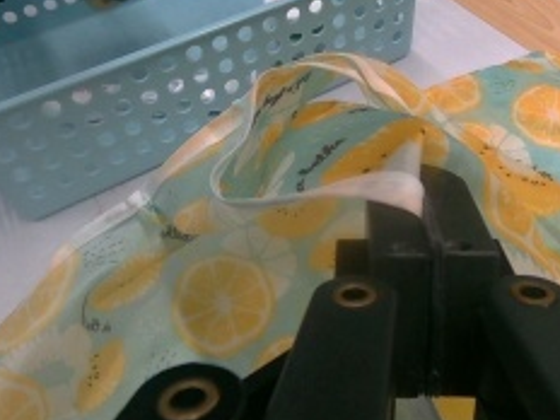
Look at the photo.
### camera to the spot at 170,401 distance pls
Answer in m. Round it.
roughly 0.06 m

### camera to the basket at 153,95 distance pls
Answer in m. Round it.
roughly 0.29 m

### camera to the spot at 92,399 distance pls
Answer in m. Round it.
roughly 0.24 m

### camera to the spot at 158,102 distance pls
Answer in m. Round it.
roughly 0.29 m

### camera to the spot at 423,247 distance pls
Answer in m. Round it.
roughly 0.08 m

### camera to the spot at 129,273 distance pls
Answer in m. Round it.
roughly 0.24 m

